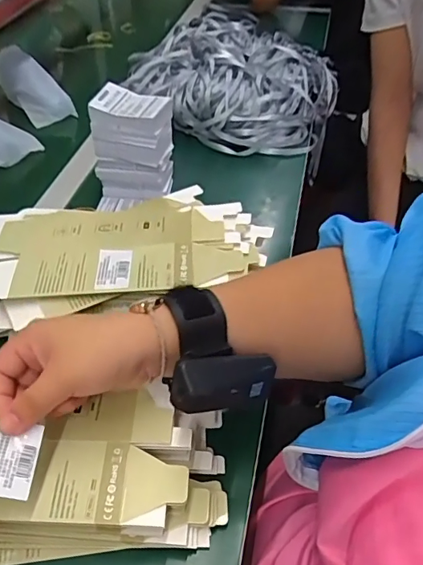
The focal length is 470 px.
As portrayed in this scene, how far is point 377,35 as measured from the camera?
3.113 ft

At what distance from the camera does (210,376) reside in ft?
0.93

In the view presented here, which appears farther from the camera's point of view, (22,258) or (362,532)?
(22,258)

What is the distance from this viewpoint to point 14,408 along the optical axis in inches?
11.16

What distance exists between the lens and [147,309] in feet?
1.02

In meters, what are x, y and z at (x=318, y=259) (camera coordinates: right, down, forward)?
(0.081, -0.012, 0.382)

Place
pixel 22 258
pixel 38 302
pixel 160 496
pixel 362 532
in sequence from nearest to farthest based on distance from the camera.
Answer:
pixel 362 532, pixel 160 496, pixel 38 302, pixel 22 258

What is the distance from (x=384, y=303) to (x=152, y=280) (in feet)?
0.63

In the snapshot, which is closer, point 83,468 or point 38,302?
point 83,468

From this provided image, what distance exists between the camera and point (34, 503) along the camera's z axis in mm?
290

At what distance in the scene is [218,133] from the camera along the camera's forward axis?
77.8 cm

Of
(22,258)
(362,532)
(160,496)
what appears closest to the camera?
(362,532)

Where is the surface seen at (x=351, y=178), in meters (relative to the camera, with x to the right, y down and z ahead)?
(0.281, -0.192, 1.055)

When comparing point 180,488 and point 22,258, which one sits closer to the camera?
point 180,488

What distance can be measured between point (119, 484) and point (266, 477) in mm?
273

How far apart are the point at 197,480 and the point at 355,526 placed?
0.414 ft

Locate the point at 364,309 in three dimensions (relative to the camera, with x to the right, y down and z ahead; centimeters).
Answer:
(10.3, 2.2, 33.3)

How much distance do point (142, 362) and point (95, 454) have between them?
7.9 centimetres

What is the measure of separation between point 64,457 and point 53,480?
0.02 m

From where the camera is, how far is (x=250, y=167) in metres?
0.77

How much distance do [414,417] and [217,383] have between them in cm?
11.1

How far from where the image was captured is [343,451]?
270 millimetres

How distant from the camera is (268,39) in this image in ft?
3.21
